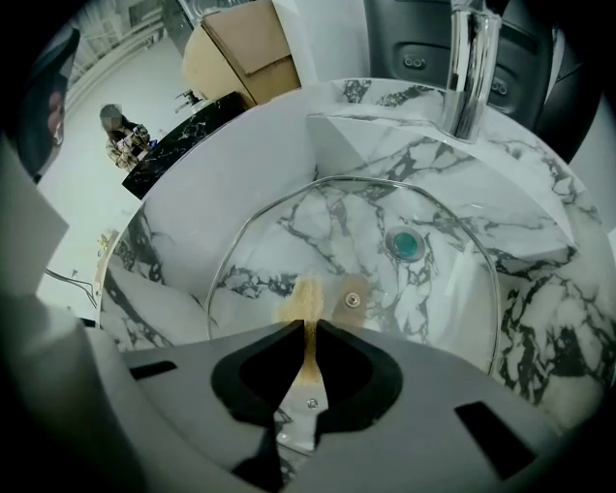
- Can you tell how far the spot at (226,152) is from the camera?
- 142 mm
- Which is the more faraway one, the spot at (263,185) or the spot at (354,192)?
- the spot at (354,192)
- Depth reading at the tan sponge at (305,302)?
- 118 mm
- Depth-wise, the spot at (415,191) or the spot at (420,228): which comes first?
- the spot at (415,191)
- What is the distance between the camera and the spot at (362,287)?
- 172 mm
